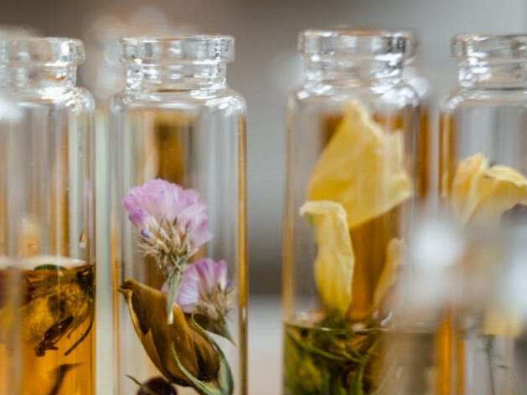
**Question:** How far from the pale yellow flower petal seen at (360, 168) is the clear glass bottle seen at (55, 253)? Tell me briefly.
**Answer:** Just about 5.0 centimetres.

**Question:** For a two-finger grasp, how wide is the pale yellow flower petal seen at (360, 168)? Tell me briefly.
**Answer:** It's about 1.5 centimetres across.

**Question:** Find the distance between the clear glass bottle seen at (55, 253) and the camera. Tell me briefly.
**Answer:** 29.7 centimetres, roughly.

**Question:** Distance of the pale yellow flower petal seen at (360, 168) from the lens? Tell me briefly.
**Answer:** 30.1 centimetres from the camera.

